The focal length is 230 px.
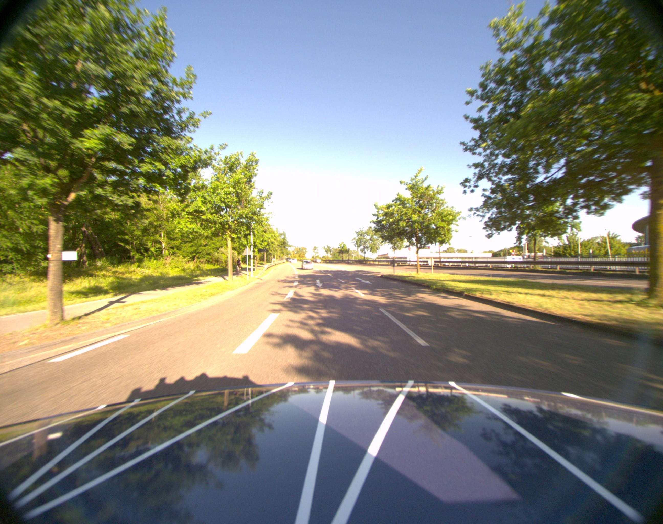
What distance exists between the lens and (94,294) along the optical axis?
11.4 m

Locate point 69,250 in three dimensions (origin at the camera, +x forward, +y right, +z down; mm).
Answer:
(26044, -29420, -1589)

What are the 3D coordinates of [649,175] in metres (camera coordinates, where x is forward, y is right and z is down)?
(5.55, 7.54, -2.13)

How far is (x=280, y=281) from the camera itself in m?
19.9

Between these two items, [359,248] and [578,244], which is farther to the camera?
[359,248]

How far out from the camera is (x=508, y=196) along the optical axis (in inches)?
321

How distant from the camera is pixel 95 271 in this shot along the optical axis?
55.6 ft

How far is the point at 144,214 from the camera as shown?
28.0 ft

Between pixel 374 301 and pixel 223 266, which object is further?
pixel 223 266

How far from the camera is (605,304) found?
6238 mm

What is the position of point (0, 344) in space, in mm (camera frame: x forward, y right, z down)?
(5101, -7287, 1743)

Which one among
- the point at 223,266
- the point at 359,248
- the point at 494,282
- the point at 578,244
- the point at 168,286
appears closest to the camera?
the point at 494,282

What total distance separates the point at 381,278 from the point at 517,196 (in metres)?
10.0

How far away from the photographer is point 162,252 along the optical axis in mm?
30244

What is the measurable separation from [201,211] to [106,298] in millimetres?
5978

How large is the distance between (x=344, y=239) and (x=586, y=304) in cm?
6174

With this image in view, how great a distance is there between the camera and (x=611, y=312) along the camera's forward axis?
5506mm

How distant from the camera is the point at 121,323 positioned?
21.9 feet

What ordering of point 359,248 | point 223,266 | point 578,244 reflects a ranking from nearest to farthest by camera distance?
point 223,266, point 578,244, point 359,248

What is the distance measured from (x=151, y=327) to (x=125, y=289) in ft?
29.5

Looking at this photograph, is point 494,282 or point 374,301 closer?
point 374,301

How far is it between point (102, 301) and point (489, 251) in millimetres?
77976

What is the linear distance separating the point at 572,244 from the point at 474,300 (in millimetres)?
40780
